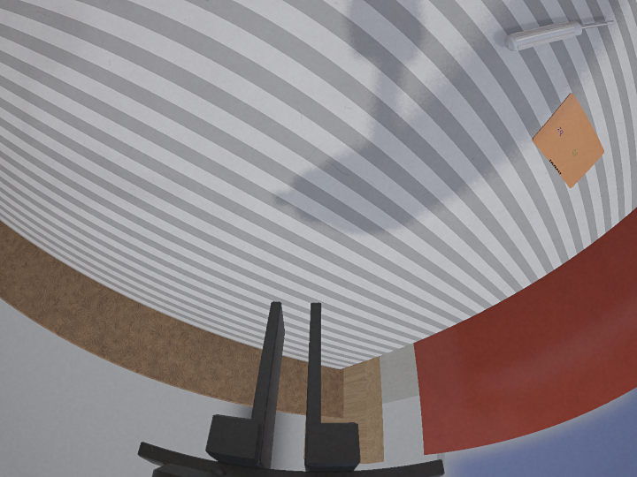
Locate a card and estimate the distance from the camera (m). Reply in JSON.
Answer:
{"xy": [569, 141], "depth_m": 0.148}

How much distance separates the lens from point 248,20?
0.116 meters

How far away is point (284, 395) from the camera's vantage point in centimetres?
43.5

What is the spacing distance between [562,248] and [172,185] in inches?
16.49

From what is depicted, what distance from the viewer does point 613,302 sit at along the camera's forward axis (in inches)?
13.27

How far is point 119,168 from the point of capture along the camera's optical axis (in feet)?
0.614

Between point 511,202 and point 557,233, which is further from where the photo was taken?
point 557,233

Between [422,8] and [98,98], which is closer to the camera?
[422,8]

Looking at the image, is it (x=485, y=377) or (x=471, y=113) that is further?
(x=485, y=377)

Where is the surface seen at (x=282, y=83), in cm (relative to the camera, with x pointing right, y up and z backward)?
(-2.1, 9.2, -14.5)

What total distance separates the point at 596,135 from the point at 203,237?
1.219 feet

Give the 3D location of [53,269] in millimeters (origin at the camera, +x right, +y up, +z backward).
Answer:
(-411, -49, -287)

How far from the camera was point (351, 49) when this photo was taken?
0.421 ft

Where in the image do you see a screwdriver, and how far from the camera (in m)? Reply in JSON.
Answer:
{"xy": [548, 34], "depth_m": 0.090}

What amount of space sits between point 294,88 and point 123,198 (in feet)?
0.611

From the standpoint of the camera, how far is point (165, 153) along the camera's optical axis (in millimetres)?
179

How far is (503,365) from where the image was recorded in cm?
51.5

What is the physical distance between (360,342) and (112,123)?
0.430m

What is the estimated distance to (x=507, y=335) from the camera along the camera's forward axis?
546 millimetres
